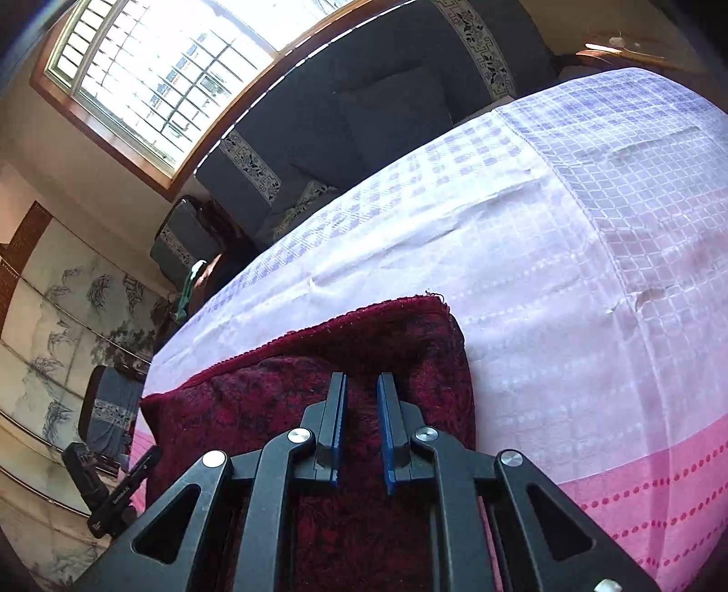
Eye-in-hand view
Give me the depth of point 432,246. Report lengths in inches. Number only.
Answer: 8.0
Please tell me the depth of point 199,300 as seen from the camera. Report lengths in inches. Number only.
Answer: 40.1
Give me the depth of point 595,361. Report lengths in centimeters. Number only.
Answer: 10.0
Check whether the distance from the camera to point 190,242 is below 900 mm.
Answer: No.
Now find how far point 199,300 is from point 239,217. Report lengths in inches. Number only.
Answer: 17.5
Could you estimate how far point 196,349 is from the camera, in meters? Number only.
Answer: 0.418
